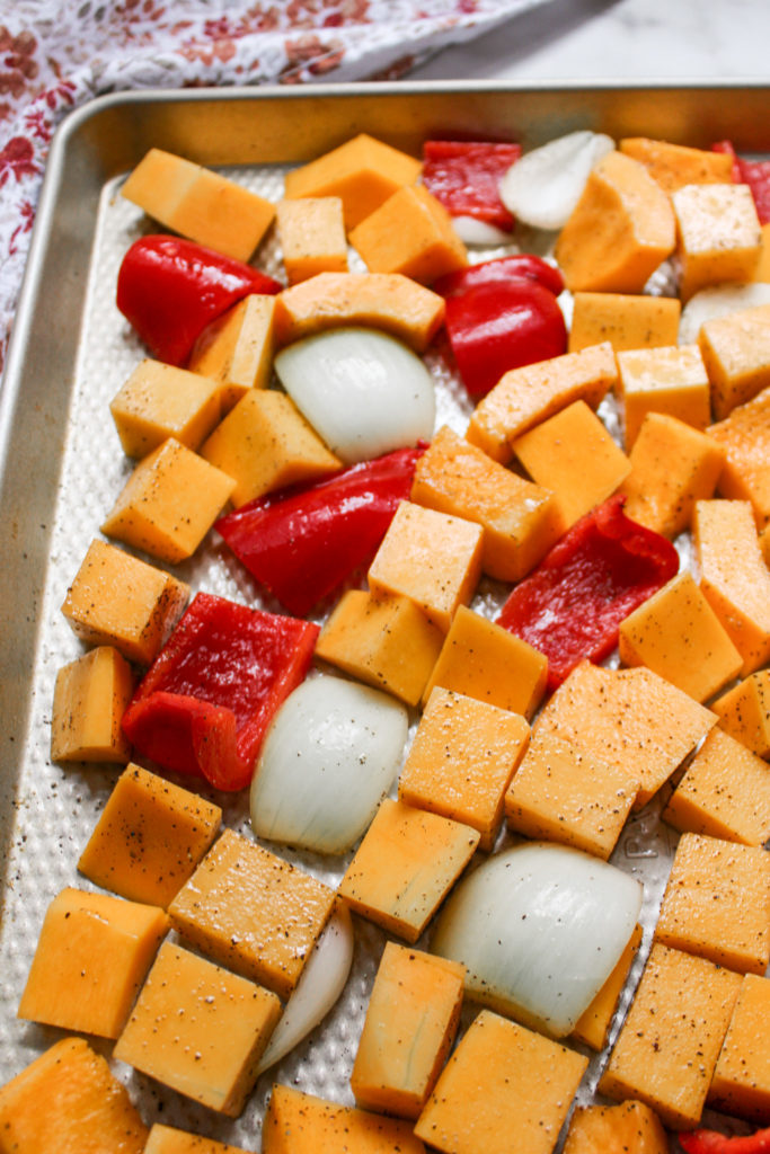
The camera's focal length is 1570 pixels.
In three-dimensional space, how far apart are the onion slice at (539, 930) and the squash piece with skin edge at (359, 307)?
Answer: 18cm
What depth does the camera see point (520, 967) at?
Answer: 36cm
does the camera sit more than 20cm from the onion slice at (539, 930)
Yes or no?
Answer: yes
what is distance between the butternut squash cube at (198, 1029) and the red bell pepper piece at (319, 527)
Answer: 13cm
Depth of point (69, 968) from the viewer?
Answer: 36cm
